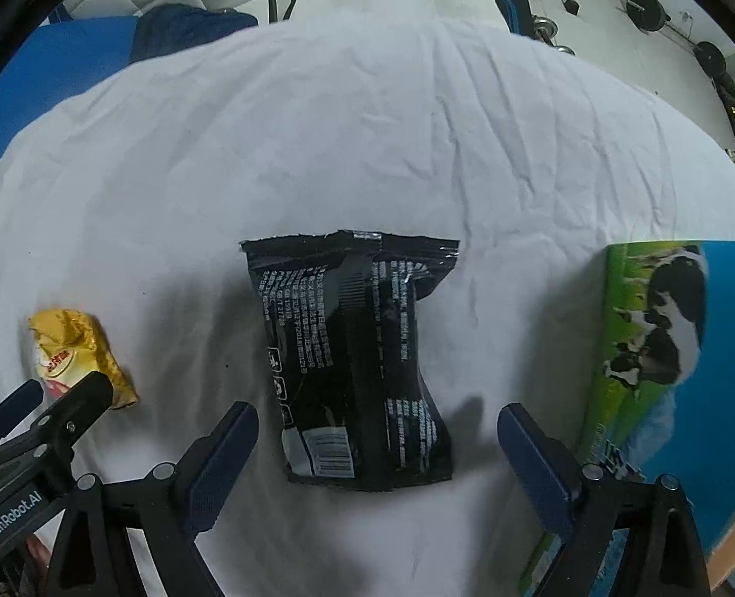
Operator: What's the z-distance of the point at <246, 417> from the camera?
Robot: The camera is 3.9 inches from the point at <246, 417>.
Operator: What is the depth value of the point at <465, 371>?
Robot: Its depth is about 5.0 inches.
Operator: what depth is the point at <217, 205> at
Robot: Close to 4.9 inches.
